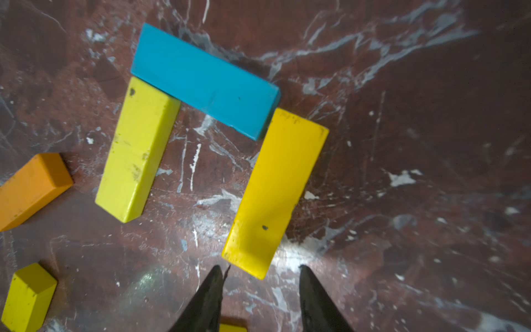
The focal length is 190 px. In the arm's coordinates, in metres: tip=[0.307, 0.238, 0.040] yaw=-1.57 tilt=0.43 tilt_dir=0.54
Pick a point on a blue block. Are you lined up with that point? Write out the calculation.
Blue block: at (205, 80)
Spot straight below the gripper: (266, 256)
Gap right in the picture ≈ -0.035 m
Gap up in the picture ≈ 0.094 m
Picture right, in the arm's axes = (cos(yaw), sin(yaw)) = (cos(-1.57), sin(-1.57)) = (0.001, -1.000)
Picture up, in the arm's axes = (-sin(yaw), cos(yaw)) = (1.000, 0.001)
Move = gap right · picture right + gap up · picture up = -0.035 · (0.001, -1.000) + 0.094 · (1.000, 0.001) = (0.094, 0.035) m
Target = tip + move = (0.307, 0.238) + (0.094, 0.035) = (0.401, 0.273) m
Distance to move = √(0.094² + 0.035²) = 0.100 m
Lined up (within 0.02 m)? 0.100 ≥ 0.02, so no
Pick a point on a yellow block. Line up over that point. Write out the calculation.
Yellow block: at (137, 149)
Spot straight below the gripper: (266, 256)
Gap right in the picture ≈ -0.086 m
Gap up in the picture ≈ 0.058 m
Picture right, in the arm's axes = (cos(yaw), sin(yaw)) = (cos(-1.57), sin(-1.57)) = (0.001, -1.000)
Picture up, in the arm's axes = (-sin(yaw), cos(yaw)) = (1.000, 0.001)
Move = gap right · picture right + gap up · picture up = -0.086 · (0.001, -1.000) + 0.058 · (1.000, 0.001) = (0.058, 0.086) m
Target = tip + move = (0.307, 0.238) + (0.058, 0.086) = (0.365, 0.324) m
Distance to move = √(0.058² + 0.086²) = 0.104 m
Lined up before moving (within 0.02 m)? 0.104 ≥ 0.02, so no
